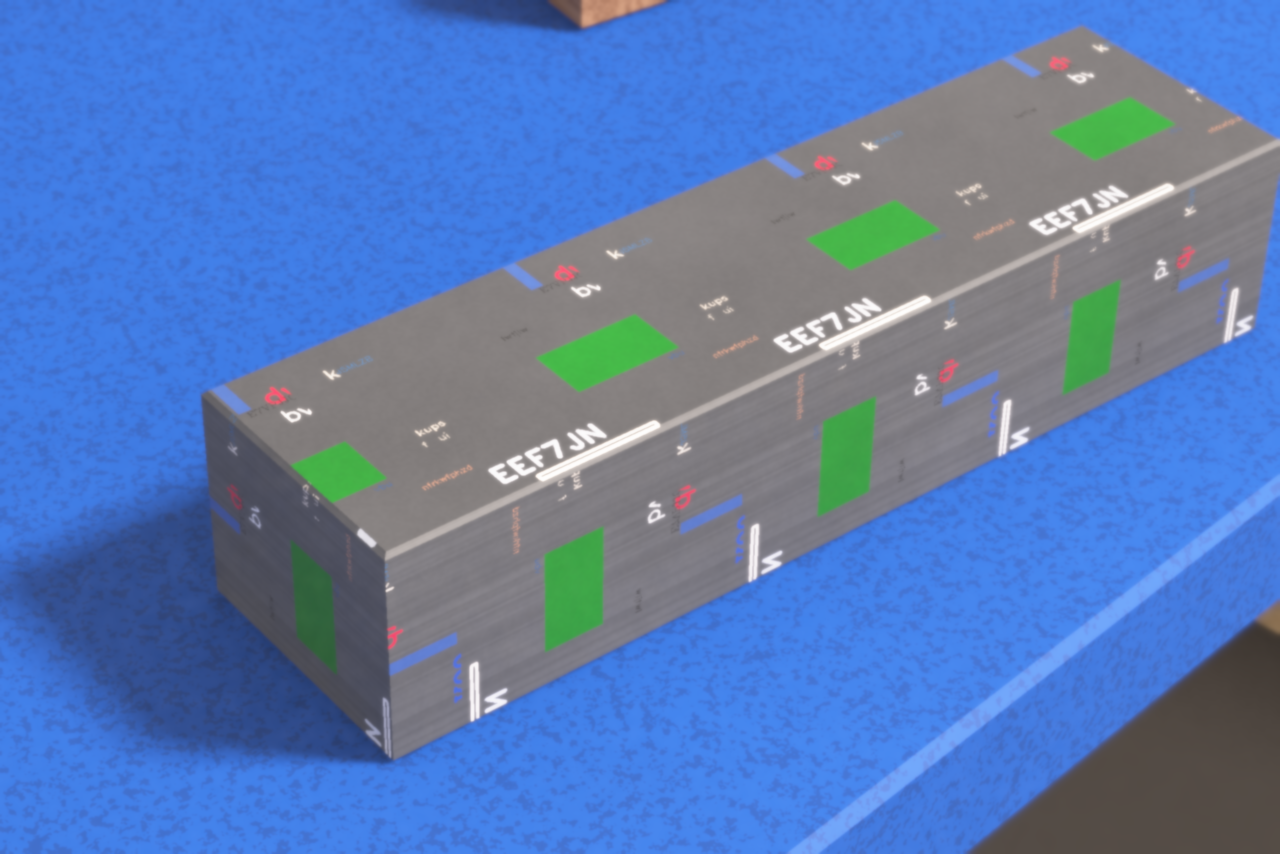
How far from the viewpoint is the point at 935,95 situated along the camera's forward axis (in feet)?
1.768

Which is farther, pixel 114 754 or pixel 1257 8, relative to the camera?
pixel 1257 8

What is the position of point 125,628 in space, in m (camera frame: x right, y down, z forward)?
(-0.079, 0.031, 0.487)

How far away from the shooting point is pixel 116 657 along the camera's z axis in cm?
48.1

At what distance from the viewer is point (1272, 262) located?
1.871 feet

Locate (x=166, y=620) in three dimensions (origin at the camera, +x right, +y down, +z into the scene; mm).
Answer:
(-73, 30, 488)

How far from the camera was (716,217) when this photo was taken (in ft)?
1.667

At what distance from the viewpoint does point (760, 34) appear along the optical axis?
0.632m

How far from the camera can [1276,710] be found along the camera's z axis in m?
1.602

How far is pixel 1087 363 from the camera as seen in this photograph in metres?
0.525

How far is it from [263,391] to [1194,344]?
0.550 ft

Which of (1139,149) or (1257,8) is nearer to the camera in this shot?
(1139,149)

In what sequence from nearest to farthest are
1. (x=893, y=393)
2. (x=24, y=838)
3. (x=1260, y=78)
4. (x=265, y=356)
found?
(x=24, y=838) < (x=893, y=393) < (x=265, y=356) < (x=1260, y=78)

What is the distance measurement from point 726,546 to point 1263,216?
117mm

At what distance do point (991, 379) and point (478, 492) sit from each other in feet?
0.329

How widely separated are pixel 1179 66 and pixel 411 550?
0.244 metres

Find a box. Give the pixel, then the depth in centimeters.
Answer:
(727,379), 47.4 centimeters

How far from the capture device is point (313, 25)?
2.074ft
